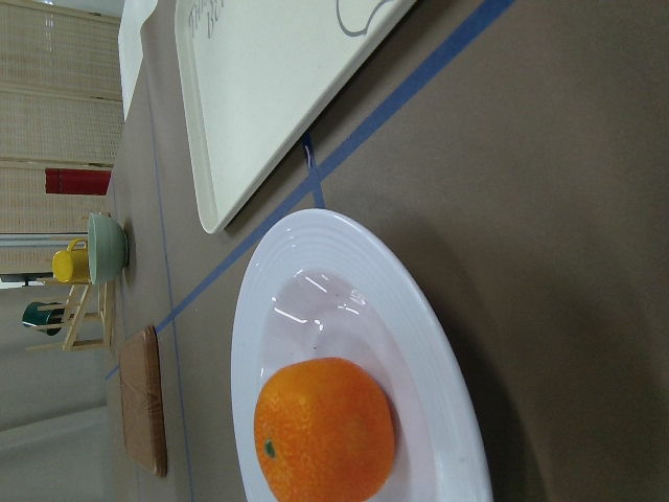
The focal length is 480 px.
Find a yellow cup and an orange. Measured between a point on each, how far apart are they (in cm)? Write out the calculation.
Yellow cup: at (68, 264), depth: about 97.9 cm
Orange: at (324, 433), depth: about 20.0 cm
Offset in the image plane: about 53.9 cm
Depth offset = 97.9 - 20.0 = 77.9 cm
Straight-line distance = sqrt(offset in the image plane^2 + depth offset^2) = sqrt(53.9^2 + 77.9^2) = 94.7 cm
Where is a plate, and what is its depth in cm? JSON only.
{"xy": [326, 292], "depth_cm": 25.2}
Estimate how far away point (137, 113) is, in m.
0.789
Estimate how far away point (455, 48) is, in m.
0.196
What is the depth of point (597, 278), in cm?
15.0
